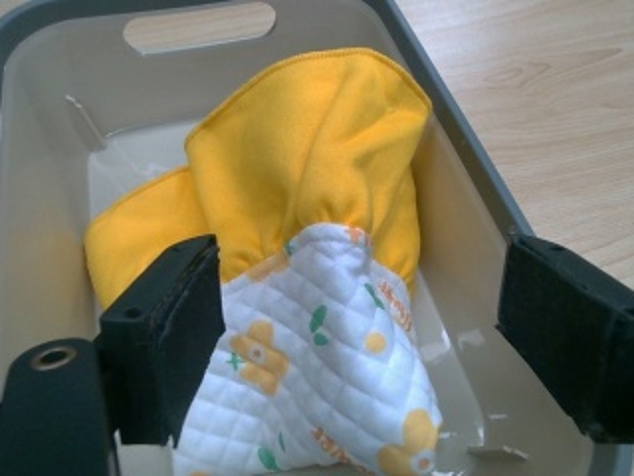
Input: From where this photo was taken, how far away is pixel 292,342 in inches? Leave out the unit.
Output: 6.5
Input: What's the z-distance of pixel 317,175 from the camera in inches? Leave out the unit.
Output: 6.1
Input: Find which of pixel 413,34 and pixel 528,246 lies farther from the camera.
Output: pixel 413,34
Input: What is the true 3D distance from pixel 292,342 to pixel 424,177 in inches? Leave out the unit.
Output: 4.1
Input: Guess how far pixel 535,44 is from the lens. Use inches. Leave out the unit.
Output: 13.7
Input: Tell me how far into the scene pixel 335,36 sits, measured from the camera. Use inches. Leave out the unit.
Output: 9.9
